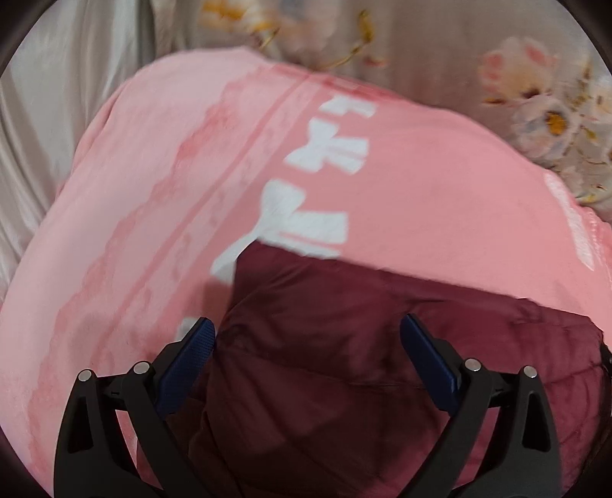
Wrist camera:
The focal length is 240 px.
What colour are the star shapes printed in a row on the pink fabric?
The white shapes printed in a row on the pink fabric are bows, not stars.

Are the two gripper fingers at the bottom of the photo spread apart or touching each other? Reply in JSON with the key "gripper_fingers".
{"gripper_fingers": "spread apart"}

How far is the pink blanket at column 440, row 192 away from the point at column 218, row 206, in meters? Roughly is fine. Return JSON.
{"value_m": 0.25}

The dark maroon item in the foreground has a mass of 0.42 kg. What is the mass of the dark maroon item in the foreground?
The dark maroon item has a mass of 0.42 kg.

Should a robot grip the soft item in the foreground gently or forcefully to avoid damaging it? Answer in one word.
Gently

